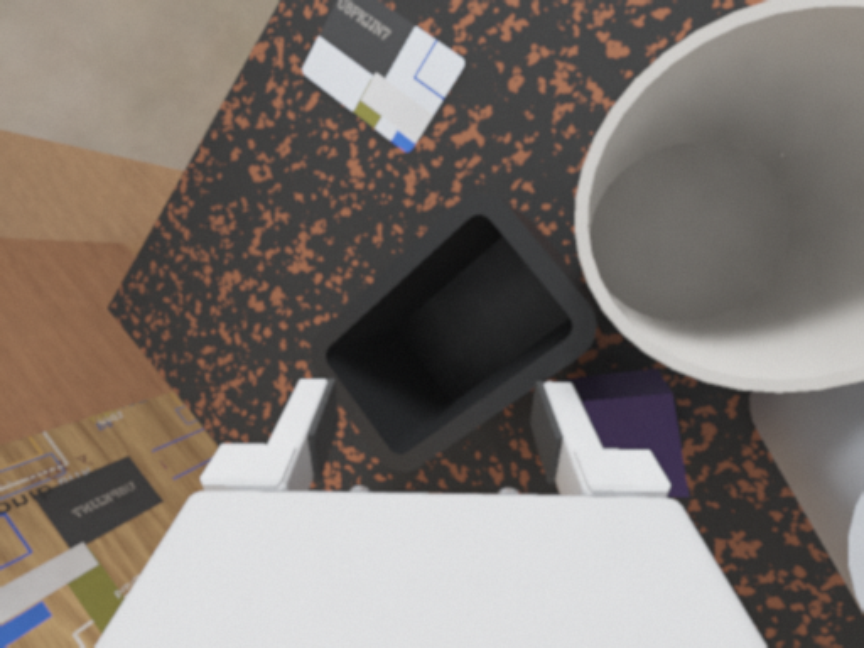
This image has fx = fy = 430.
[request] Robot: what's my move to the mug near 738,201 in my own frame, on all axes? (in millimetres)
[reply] right: 131 millimeters, up: 55 millimeters and forward: 71 millimeters
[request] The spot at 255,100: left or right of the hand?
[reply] left
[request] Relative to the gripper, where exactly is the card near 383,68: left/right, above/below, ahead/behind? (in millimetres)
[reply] left: 30 millimeters, up: 111 millimeters and forward: 153 millimeters
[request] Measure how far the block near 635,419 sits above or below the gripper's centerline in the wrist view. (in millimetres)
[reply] down: 23 millimeters
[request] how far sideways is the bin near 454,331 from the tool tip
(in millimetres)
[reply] right: 10 millimeters
